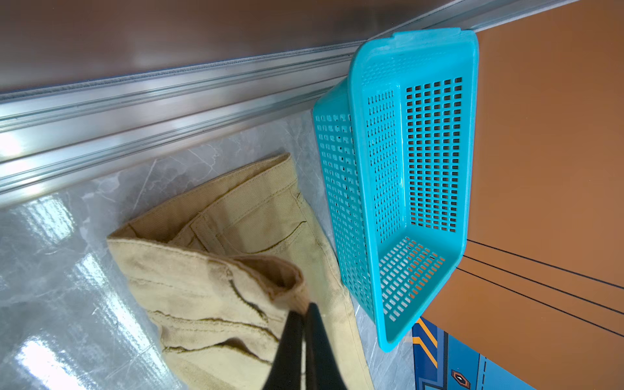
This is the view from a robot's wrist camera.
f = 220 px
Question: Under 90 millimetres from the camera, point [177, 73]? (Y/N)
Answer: N

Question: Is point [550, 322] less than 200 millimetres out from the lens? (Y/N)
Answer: N

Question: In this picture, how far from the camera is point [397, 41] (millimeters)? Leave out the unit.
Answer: 190

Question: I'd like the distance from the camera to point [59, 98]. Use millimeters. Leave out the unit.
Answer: 180

